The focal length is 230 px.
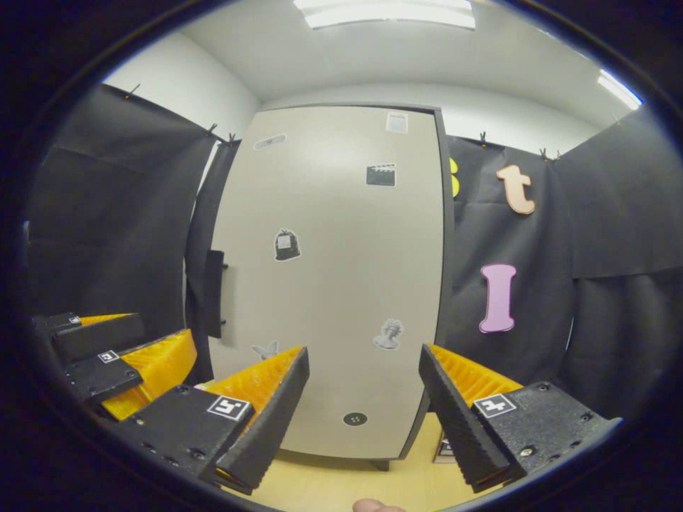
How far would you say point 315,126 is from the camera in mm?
361

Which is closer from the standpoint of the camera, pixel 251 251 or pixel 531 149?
pixel 251 251

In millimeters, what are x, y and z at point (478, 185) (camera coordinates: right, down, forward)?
(549, -330, 764)

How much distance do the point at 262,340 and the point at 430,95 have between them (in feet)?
5.015

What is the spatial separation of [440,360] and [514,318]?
2.549ft

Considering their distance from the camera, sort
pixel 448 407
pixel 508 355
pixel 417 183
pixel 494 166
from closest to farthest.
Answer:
pixel 448 407 → pixel 417 183 → pixel 508 355 → pixel 494 166

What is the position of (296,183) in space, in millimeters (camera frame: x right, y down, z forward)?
(-74, -131, 343)

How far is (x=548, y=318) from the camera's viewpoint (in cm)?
56.7

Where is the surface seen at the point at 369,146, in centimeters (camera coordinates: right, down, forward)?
(4.3, -20.8, 33.9)

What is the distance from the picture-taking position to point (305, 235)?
32.8 centimetres

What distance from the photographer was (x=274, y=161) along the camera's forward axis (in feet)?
1.165

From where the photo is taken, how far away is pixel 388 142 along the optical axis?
1.100 ft

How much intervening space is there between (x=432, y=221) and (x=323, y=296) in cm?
19.6

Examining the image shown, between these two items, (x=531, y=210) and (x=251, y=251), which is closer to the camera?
(x=251, y=251)

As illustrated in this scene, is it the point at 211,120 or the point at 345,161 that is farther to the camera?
the point at 211,120

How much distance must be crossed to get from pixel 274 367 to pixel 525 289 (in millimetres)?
883

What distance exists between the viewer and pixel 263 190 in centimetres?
34.8

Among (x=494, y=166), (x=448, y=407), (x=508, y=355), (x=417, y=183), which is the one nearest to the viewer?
(x=448, y=407)

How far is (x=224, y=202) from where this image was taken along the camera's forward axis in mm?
350

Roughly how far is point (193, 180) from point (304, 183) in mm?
893

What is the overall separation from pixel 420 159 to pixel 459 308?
59.6 cm

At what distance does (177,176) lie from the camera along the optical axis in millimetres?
754

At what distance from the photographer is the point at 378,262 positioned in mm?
308
